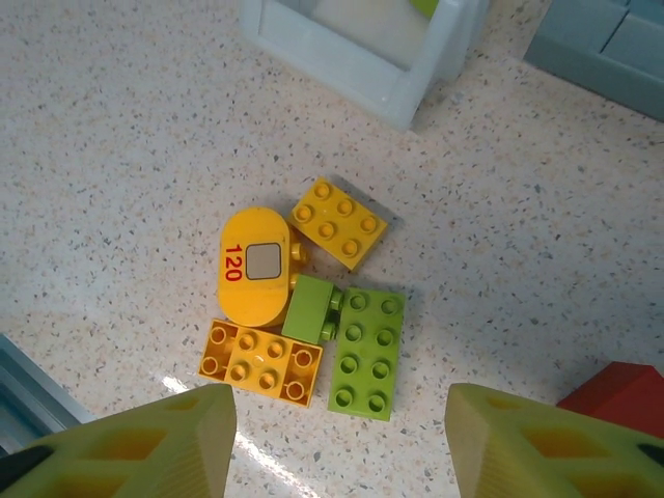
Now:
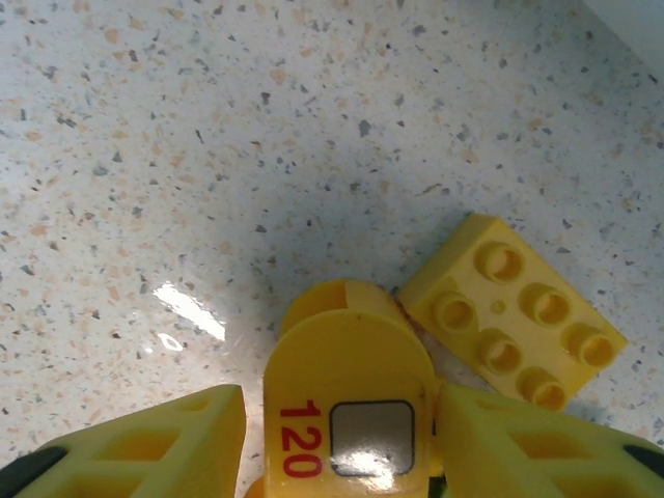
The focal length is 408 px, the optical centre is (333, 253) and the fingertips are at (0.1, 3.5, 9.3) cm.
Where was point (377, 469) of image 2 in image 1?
[264, 275]
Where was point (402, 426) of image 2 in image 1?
[275, 255]
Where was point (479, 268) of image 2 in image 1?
[316, 194]
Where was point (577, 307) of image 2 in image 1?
[359, 207]
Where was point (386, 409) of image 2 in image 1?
[269, 247]
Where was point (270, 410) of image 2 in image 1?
[222, 249]
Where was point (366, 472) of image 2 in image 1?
[260, 277]
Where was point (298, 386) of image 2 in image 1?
[233, 238]
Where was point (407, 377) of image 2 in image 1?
[277, 232]
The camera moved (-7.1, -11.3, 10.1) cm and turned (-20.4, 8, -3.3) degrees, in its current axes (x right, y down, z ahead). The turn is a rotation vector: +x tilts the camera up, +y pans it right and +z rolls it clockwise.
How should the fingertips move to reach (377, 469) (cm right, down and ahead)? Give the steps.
Same point in image 1: (264, 275)
Lens distortion: small
With the camera's turn undone = (264, 275) rotated by (20.4, -8, 3.3) degrees = (201, 117)
Shift in y = 117 - 469 = -352 px
Pixels from centre = 117 - 253 = -136 px
Depth = (focal length * move down - pixels from centre * move ahead) / shift = (408 * (-11.3) - (-136) * 10.1) / (-352) = (-4610.4 - (-1373.6)) / (-352) = -3236.8 / (-352) = 9.2 cm
Right of the camera = (x - centre x) * depth / focal length = (377 - 333) * 9.2 / 408 = 1.0 cm
Down from the camera = (y - centre y) * depth / focal length = (469 - 253) * 9.2 / 408 = 4.9 cm
From the fingertips = (right, down, depth) - fingertips = (1.0, 4.9, 9.2) - (0.1, 3.5, 9.3) = (0.9, 1.4, -0.1) cm
Between the fingers? maybe
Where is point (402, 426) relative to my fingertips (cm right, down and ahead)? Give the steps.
Same point in image 1: (275, 255)
Lens distortion: small
With the camera's turn undone = (275, 255) rotated by (20.4, -8, 3.3) degrees = (213, 95)
Shift in y = 95 - 426 = -331 px
Pixels from centre = 95 - 253 = -158 px
Depth = (focal length * move down - pixels from centre * move ahead) / shift = (408 * (-11.3) - (-158) * 10.1) / (-331) = (-4610.4 - (-1595.8)) / (-331) = -3014.6 / (-331) = 9.1 cm
Right of the camera = (x - centre x) * depth / focal length = (402 - 333) * 9.1 / 408 = 1.5 cm
Down from the camera = (y - centre y) * depth / focal length = (426 - 253) * 9.1 / 408 = 3.9 cm
From the fingertips = (right, down, depth) - fingertips = (1.5, 3.9, 9.1) - (0.1, 3.5, 9.3) = (1.4, 0.4, -0.2) cm
Between the fingers? yes
